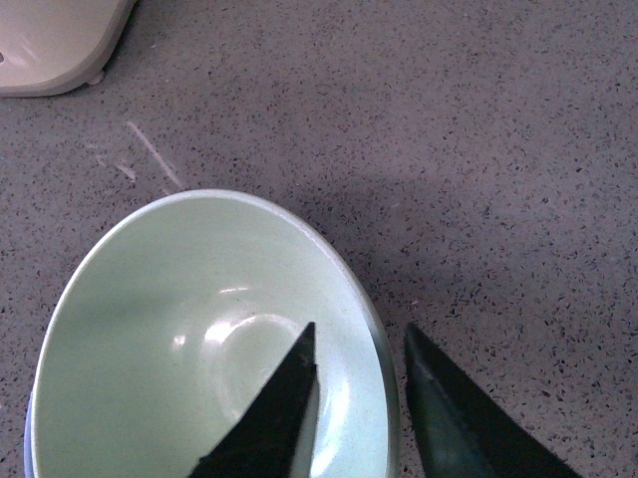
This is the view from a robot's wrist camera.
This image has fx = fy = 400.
From the lens, point [369, 47] is about 227 mm away.
The range from the camera to point [292, 189] is 207 mm.
The distance from the camera to point [185, 142] is 227 mm.
From the lens, point [543, 187] is about 187 mm away.
Point [16, 142] sits 246 mm from the camera.
The actual distance between point [369, 47] and point [185, 142] is close to 119 mm.
The camera sees point [398, 223] at a depth of 193 mm.
